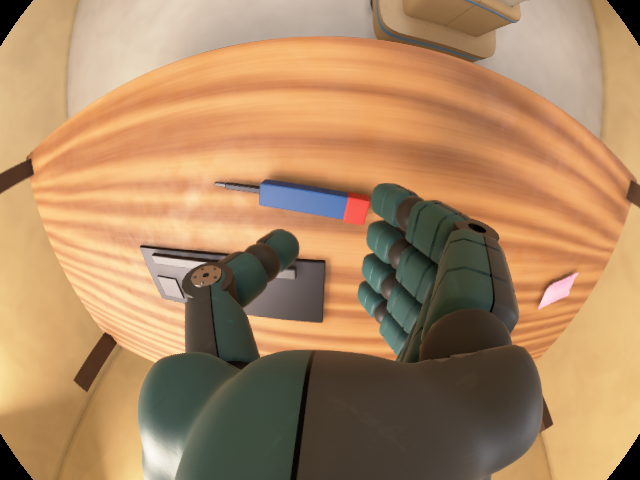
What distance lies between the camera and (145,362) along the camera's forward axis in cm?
149.9

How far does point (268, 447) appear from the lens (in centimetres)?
1.8

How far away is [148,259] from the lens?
13.07 inches

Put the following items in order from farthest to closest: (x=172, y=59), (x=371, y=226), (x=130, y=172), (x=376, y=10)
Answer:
(x=172, y=59) > (x=376, y=10) > (x=130, y=172) > (x=371, y=226)

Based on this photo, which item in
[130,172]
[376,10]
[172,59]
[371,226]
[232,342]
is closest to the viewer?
[232,342]

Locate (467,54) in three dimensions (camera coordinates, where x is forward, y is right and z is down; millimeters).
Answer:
(531, 578, -727)

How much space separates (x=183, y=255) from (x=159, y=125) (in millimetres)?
203

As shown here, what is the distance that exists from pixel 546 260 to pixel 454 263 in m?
0.458

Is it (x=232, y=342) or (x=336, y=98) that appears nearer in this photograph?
(x=232, y=342)

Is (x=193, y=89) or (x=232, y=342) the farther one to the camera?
(x=193, y=89)

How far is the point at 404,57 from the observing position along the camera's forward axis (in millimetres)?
174

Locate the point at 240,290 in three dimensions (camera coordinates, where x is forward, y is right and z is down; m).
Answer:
(0.120, -0.045, 0.029)

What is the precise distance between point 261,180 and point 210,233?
117mm

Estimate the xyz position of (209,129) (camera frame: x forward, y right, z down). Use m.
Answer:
(0.228, -0.134, -0.134)

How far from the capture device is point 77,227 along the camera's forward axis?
0.326 meters

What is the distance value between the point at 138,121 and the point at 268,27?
2.957 feet

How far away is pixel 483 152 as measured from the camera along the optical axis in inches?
8.44

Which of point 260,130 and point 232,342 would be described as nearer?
point 232,342

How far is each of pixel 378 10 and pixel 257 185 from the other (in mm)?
866

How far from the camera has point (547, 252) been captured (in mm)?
273

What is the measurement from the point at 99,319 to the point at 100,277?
1.261ft

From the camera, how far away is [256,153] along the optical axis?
24.2 cm

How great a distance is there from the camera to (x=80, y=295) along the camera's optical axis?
49.5cm
